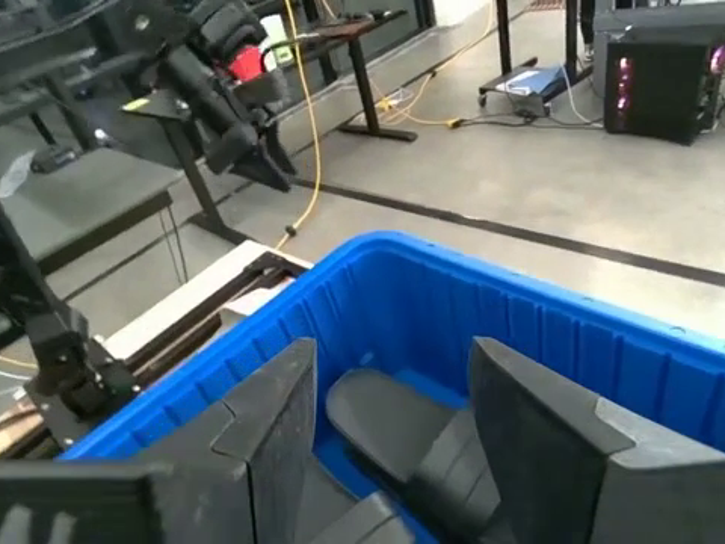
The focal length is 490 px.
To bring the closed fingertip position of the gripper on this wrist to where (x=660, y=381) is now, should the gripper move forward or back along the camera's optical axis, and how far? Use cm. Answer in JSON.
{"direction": "forward", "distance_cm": 26.0}

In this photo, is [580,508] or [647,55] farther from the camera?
[647,55]

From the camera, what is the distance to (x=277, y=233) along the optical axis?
2.942 m

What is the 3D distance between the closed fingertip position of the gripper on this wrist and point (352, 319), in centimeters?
45.1

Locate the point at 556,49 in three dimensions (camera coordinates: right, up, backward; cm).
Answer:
(153.0, 176.1, -389.4)

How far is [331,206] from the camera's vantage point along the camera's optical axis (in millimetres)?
3065

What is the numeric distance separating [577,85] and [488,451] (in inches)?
154.30

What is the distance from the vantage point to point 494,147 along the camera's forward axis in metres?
3.152

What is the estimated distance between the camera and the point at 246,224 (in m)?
3.114

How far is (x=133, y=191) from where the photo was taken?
1066 millimetres

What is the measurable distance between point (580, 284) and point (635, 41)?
1556 millimetres

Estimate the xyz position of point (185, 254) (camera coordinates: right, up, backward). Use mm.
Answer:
(-1097, 107, -3006)

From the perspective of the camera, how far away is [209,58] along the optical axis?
58.8 centimetres

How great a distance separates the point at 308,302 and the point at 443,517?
233mm

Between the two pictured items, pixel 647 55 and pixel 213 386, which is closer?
pixel 213 386

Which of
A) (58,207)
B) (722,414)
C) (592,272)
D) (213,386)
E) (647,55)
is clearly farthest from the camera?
(647,55)

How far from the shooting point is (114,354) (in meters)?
0.802

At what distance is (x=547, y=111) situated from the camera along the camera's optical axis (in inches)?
132.54

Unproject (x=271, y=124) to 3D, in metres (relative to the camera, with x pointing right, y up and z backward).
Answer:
(-0.115, 0.184, -0.612)

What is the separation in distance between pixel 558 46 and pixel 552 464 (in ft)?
14.952

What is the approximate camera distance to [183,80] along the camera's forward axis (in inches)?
22.50

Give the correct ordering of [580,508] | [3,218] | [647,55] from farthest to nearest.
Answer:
[647,55], [3,218], [580,508]

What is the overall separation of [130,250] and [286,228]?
112.1cm

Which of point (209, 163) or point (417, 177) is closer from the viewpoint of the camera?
point (209, 163)

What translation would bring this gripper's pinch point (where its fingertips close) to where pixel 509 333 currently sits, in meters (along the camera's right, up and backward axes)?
(0.129, -0.038, -0.351)

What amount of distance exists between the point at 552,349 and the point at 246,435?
1.360 feet

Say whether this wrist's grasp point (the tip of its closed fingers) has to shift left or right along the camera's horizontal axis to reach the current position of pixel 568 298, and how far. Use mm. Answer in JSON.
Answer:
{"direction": "right", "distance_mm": 159}
